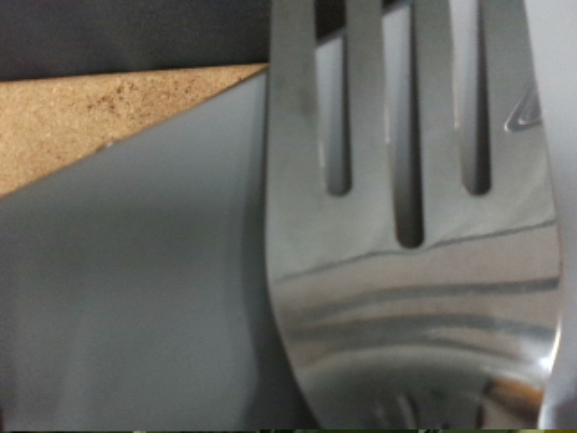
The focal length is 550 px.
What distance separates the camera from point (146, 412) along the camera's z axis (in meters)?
0.078

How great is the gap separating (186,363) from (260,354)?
0.42 inches

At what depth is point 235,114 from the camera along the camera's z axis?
0.091m

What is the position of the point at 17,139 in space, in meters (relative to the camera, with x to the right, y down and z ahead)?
(-0.172, -0.046, 0.340)

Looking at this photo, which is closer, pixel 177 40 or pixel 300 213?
pixel 300 213

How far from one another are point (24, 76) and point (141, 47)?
8.8cm

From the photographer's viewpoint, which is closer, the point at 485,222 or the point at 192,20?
the point at 485,222

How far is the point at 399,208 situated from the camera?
87 millimetres

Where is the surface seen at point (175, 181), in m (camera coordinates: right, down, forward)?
(-0.020, -0.005, 0.088)

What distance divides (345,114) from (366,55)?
0.43 inches

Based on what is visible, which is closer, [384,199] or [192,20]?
[384,199]

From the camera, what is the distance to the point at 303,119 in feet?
0.295

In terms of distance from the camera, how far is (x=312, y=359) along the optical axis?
0.078m

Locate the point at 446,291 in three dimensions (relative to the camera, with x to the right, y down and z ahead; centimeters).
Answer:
(2.2, 1.1, 8.1)

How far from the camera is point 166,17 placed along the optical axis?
1.028 feet

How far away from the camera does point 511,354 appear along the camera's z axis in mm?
78

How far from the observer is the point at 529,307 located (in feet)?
0.262

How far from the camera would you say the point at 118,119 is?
0.338 metres

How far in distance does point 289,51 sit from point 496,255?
47mm
